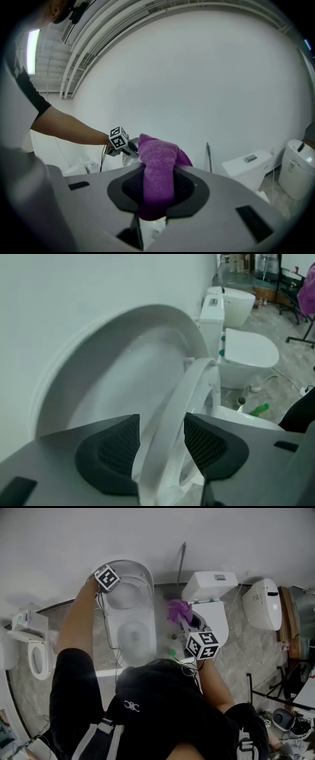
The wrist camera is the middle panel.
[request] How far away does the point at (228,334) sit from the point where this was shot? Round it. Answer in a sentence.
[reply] Relative to the camera, the point at (228,334) sits at a depth of 27 inches.
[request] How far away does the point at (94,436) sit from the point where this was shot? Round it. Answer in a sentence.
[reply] Relative to the camera, the point at (94,436) sits at a depth of 2 inches.
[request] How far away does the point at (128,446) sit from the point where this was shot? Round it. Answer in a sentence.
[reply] Relative to the camera, the point at (128,446) sits at a depth of 3 inches.
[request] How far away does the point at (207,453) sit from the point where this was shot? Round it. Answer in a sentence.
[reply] Relative to the camera, the point at (207,453) sits at a depth of 3 inches.
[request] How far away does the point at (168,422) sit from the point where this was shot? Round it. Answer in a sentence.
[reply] Relative to the camera, the point at (168,422) sits at a depth of 4 inches.
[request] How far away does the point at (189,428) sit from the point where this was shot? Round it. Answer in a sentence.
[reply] Relative to the camera, the point at (189,428) sits at a depth of 4 inches.
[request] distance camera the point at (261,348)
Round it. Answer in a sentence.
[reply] The point at (261,348) sits 22 inches from the camera.
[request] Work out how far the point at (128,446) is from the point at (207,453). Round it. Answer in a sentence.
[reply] The point at (207,453) lies at a distance from the point at (128,446) of about 2 inches.
